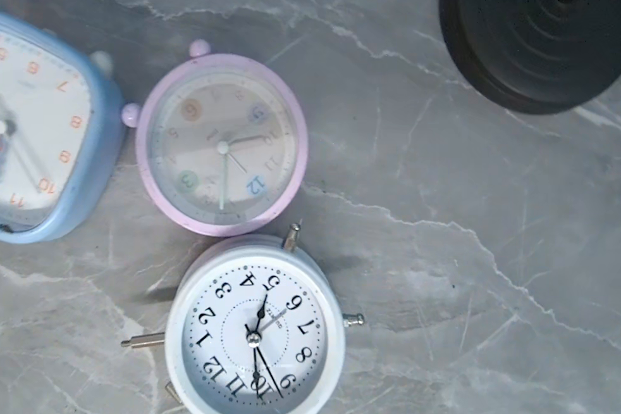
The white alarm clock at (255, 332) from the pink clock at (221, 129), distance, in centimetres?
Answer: 9.5 cm
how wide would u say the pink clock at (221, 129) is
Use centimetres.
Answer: 8.3 cm
